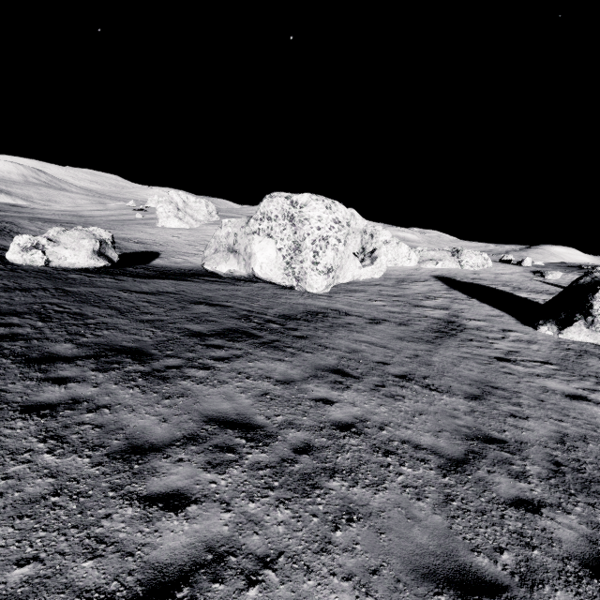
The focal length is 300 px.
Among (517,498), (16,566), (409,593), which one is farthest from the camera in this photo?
(517,498)

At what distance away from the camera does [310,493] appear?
460cm

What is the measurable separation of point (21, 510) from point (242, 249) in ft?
71.6

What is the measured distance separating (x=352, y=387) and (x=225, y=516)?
16.8ft

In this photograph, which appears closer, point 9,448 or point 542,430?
point 9,448

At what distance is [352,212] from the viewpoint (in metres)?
42.9

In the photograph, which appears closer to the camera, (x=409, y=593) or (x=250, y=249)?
(x=409, y=593)

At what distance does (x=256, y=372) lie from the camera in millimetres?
8289

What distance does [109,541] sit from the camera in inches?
135

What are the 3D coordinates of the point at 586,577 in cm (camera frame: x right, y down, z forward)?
(392, 379, 410)

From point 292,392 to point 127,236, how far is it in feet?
162

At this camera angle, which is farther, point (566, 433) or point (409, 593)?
point (566, 433)

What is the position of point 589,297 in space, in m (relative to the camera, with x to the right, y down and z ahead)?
(17.41, -0.14, 18.06)

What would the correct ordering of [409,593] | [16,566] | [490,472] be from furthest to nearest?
[490,472], [409,593], [16,566]

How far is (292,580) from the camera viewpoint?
3373 millimetres

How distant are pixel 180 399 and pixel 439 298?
2412 centimetres

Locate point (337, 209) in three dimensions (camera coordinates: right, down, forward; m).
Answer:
(2.79, -6.82, 22.62)

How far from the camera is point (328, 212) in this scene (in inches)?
850

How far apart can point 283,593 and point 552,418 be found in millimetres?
9483

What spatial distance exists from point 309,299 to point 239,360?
475 inches

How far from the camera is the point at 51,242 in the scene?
60.7 ft

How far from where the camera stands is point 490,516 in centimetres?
483

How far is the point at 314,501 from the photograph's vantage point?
4.48 meters
